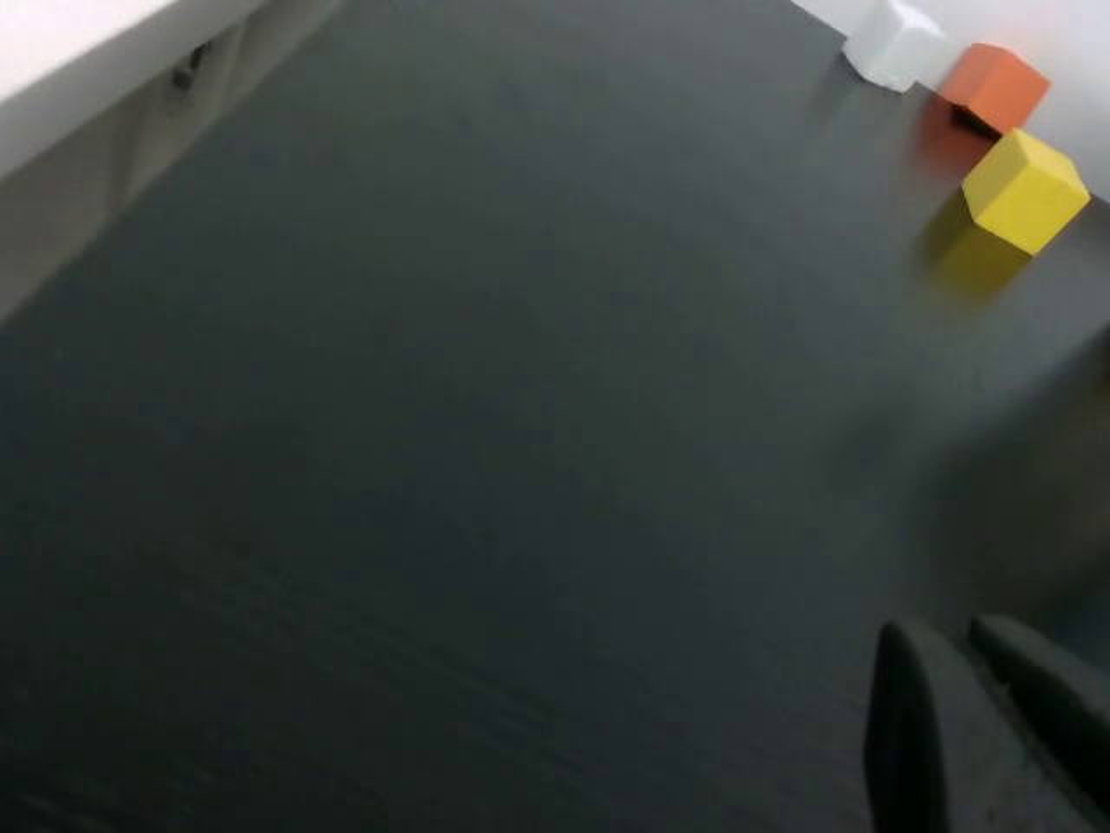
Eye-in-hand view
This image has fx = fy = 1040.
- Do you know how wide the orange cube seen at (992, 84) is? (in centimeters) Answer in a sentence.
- A gripper closing on the orange cube seen at (992, 84) needs an opening of about 5.0 cm.
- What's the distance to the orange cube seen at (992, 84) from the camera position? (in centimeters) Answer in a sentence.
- Along the camera's viewing axis, the orange cube seen at (992, 84) is 59.8 cm out.
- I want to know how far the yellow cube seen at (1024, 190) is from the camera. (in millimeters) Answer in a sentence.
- The camera sees the yellow cube seen at (1024, 190) at a depth of 484 mm.
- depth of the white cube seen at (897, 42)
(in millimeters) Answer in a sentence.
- In this image, the depth of the white cube seen at (897, 42) is roughly 553 mm.
